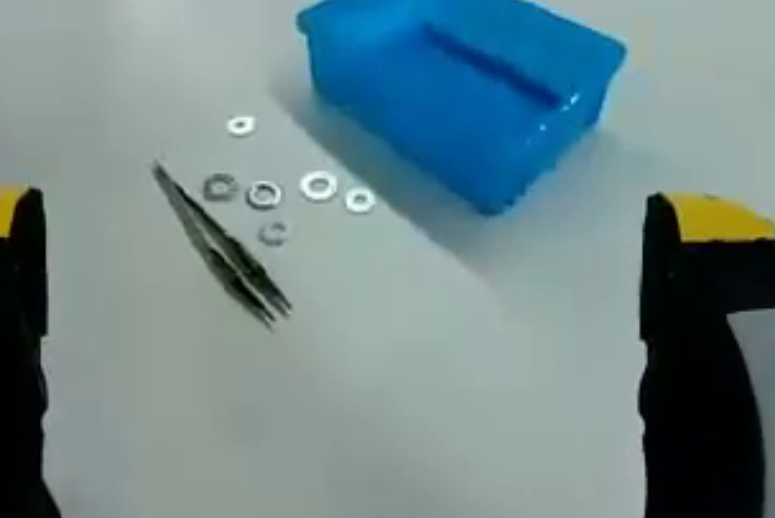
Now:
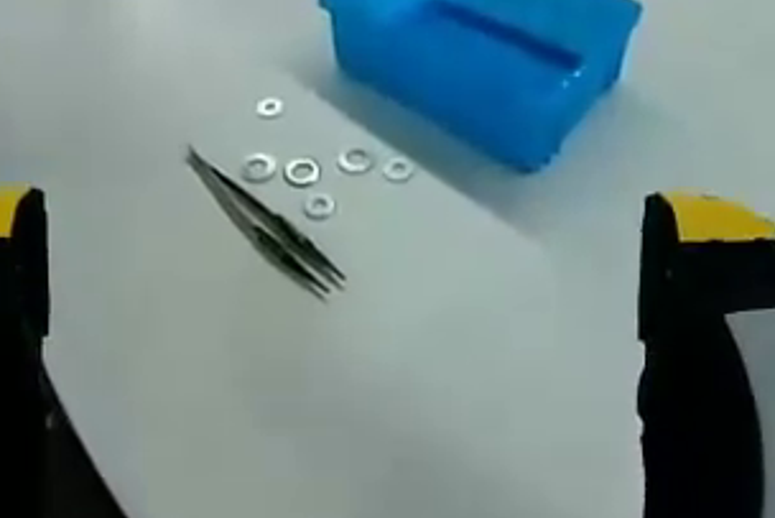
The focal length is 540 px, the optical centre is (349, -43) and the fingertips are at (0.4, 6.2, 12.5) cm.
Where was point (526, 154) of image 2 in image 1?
[490, 195]
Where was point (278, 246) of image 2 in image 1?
[231, 270]
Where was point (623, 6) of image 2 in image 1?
[606, 48]
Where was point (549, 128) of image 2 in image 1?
[517, 171]
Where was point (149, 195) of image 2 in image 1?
[115, 206]
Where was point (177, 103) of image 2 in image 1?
[157, 114]
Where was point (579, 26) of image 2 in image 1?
[563, 65]
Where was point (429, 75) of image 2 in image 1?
[403, 106]
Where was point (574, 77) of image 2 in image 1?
[552, 119]
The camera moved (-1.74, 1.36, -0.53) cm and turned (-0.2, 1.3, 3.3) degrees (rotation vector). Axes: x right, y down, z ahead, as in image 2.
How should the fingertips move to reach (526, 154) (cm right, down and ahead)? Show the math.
Match in image 1: (490, 195)
Lens distortion: large, but it mostly cancels out here
Corrected for the turn = (490, 195) rotated by (0.2, -1.3, -3.3) degrees = (490, 183)
Parallax in x = 490 - 526 = -36 px
Pixels from centre = 490 - 349 = 141 px
Depth = (focal length * move right - pixels from centre * move ahead) / parallax = (540 * (-1.74) - 141 * (-0.53)) / (-36) = (-939.6 - (-74.73)) / (-36) = -864.87 / (-36) = 24.0 cm
Right of the camera ~ 8.6 cm
Down from the camera ~ 9.6 cm
Offset = (right, down, depth) - fingertips = (8.6, 9.6, 24.0) - (0.4, 6.2, 12.5) = (8.2, 3.4, 11.5) cm
Between the fingers? no
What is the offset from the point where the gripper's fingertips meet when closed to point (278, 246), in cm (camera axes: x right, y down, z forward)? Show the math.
Match in image 1: (231, 270)
Lens distortion: too large to triangulate
Depth ~ 22.3 cm
Right of the camera ~ -3.3 cm
Down from the camera ~ 13.4 cm
Offset = (right, down, depth) - fingertips = (-3.3, 13.4, 22.3) - (0.4, 6.2, 12.5) = (-3.7, 7.2, 9.8) cm
Between the fingers? no
